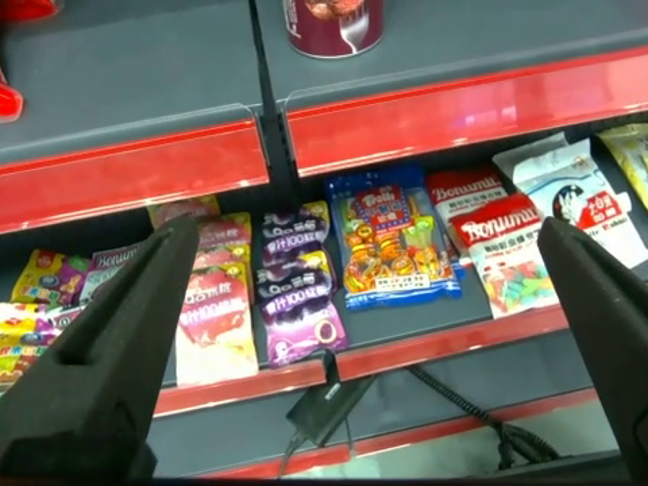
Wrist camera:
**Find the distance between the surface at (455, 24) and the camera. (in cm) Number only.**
29.8

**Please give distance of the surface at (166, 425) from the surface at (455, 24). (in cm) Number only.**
94.4

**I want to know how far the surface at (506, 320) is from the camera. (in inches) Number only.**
24.3

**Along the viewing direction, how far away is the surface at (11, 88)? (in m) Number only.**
0.295

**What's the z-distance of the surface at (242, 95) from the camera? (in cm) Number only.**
27.4

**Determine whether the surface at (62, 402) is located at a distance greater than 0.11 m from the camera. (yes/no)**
no

